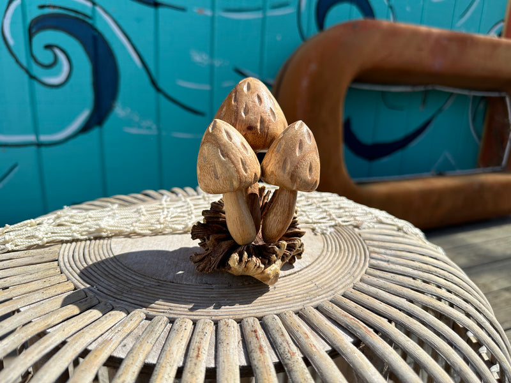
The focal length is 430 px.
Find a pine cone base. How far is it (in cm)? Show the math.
Position in the image: (246, 254)
Edge pixels: (192, 239), (302, 253)
Span in pixels = sqrt((302 - 192)**2 + (253 - 239)**2) = 111 px
Real span ~ 9.0 cm
Distance from the camera = focal length * real span / span in pixels = 430 * 9.0 / 111 = 34.9 cm
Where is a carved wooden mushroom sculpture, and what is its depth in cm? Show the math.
Position in the image: (253, 123)
Edge pixels: (250, 77), (258, 230)
Span in pixels = sqrt((258 - 250)**2 + (230 - 77)**2) = 153 px
Real span ~ 12.5 cm
Distance from the camera = focal length * real span / span in pixels = 430 * 12.5 / 153 = 35.1 cm
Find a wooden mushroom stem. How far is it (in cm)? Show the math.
Position in the image: (239, 217)
Edge pixels: (232, 191), (246, 244)
Span in pixels = sqrt((246 - 232)**2 + (244 - 191)**2) = 55 px
Real span ~ 4.2 cm
Distance from the camera = focal length * real span / span in pixels = 430 * 4.2 / 55 = 32.8 cm
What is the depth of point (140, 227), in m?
0.444
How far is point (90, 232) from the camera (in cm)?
42.6
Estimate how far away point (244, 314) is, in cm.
30.8
